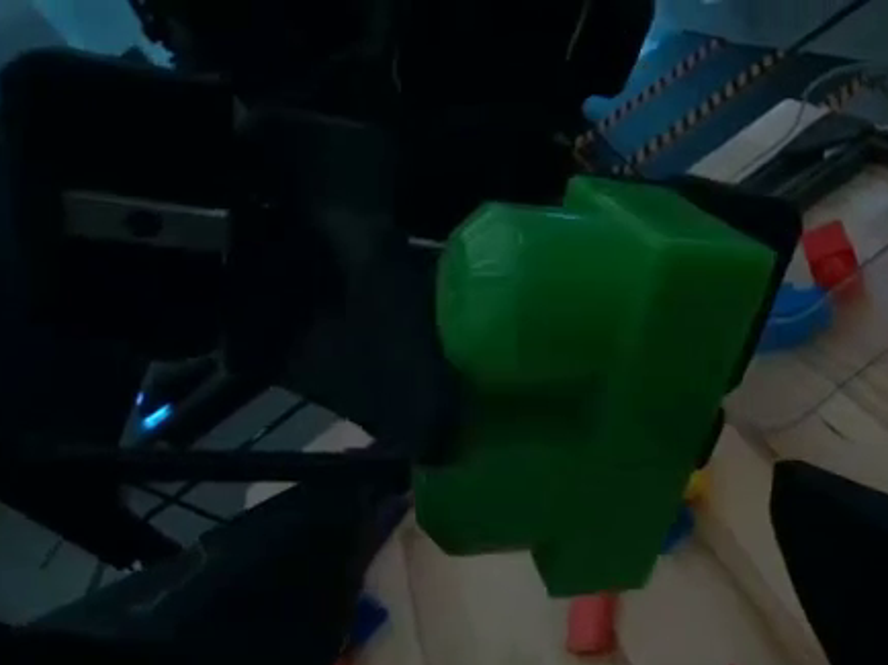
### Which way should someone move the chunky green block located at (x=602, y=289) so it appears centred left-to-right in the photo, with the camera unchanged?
left

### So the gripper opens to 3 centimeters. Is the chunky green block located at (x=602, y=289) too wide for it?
yep

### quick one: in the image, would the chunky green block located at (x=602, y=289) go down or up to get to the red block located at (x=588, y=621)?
down

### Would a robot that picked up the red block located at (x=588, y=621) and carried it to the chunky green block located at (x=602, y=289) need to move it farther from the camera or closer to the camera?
closer

